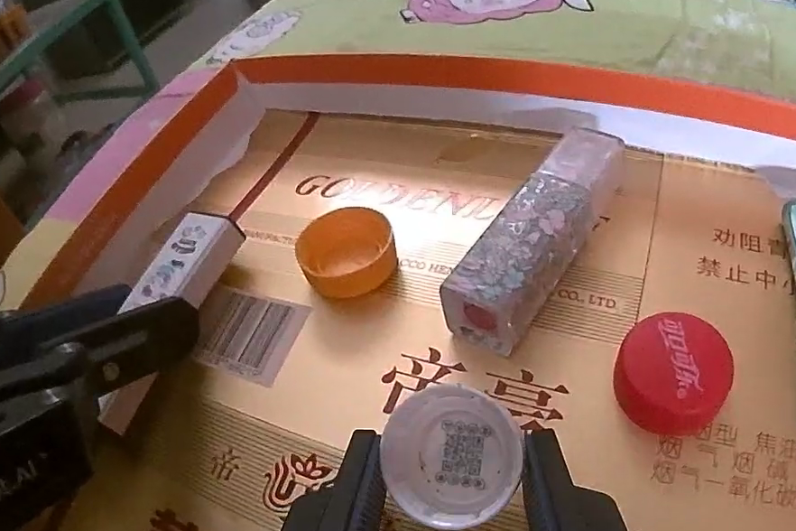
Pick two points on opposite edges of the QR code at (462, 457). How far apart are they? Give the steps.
Real size ≈ 1.3 cm
Endpoints: (459, 485), (467, 421)
Size in the image = √((467 − 459)² + (485 − 421)²) = 64 px
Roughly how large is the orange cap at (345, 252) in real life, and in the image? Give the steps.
Real size ≈ 3.0 cm
Endpoints: (299, 264), (393, 241)
Size in the image = √((393 − 299)² + (264 − 241)²) = 97 px
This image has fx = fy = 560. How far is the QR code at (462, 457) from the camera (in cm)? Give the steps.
Depth = focal length × real size ÷ size in the image = 560 × 1.3 ÷ 64 = 11.4 cm
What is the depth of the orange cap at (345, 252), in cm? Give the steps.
Depth = focal length × real size ÷ size in the image = 560 × 3.0 ÷ 97 = 17.3 cm
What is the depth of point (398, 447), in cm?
10.9
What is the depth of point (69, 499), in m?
0.137
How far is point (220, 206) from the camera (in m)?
0.206
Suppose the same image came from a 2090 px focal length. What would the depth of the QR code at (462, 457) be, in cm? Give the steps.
Depth = focal length × real size ÷ size in the image = 2090 × 1.3 ÷ 64 = 42.5 cm
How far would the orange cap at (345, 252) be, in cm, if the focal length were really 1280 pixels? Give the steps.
Depth = focal length × real size ÷ size in the image = 1280 × 3.0 ÷ 97 = 39.6 cm
